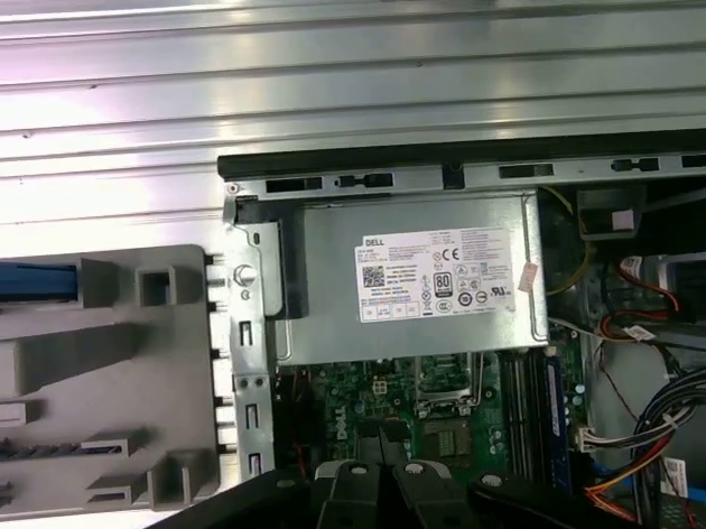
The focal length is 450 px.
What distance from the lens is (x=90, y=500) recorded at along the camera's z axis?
334mm

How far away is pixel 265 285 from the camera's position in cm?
20.6

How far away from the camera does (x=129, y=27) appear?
383 millimetres

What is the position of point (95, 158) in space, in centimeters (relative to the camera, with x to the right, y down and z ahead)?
(-22.0, -9.0, 37.7)

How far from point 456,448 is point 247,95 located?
0.343 meters

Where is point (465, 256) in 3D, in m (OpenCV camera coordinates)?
(0.056, -0.004, 0.221)

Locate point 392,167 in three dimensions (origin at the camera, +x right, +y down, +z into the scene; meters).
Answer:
(0.019, -0.046, 0.212)

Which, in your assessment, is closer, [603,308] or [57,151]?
[603,308]

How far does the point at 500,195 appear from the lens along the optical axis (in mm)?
222

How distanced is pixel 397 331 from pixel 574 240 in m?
0.232

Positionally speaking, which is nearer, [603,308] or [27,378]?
[27,378]

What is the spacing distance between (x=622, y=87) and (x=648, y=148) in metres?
0.220

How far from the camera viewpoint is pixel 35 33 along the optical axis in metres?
0.381

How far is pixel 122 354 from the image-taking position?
0.347 metres

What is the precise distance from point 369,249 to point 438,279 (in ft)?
0.123

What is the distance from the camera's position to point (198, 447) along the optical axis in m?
0.358

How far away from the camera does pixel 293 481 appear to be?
0.107 metres

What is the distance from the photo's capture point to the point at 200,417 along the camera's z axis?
14.19 inches

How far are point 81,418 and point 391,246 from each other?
0.308 meters

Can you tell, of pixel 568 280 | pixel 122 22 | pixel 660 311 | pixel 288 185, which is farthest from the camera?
pixel 122 22

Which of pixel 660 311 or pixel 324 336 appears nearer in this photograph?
pixel 324 336

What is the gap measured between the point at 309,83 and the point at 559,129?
0.723 ft

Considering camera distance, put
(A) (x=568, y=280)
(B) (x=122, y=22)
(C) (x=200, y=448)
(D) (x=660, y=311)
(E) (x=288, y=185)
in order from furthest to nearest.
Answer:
(B) (x=122, y=22)
(C) (x=200, y=448)
(A) (x=568, y=280)
(D) (x=660, y=311)
(E) (x=288, y=185)
